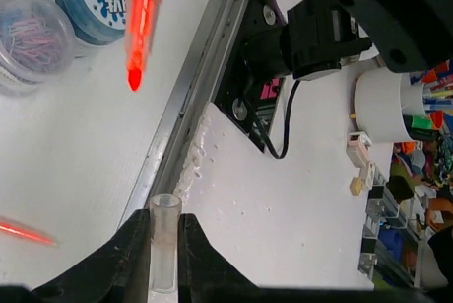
- How long would a straight line from the orange highlighter seen at column 140, row 34 to the white container seen at column 376, row 93 be? [mm] Tell me briefly.
- About 695 mm, straight-line.
- Could you figure out which of the white container seen at column 376, row 93 and the orange highlighter seen at column 140, row 34 is farther away? Tell me briefly.
- The white container.
- Could you tell me how long the white container seen at column 376, row 93 is in the real world? [mm] Tell me briefly.
- Roughly 139 mm at its longest.
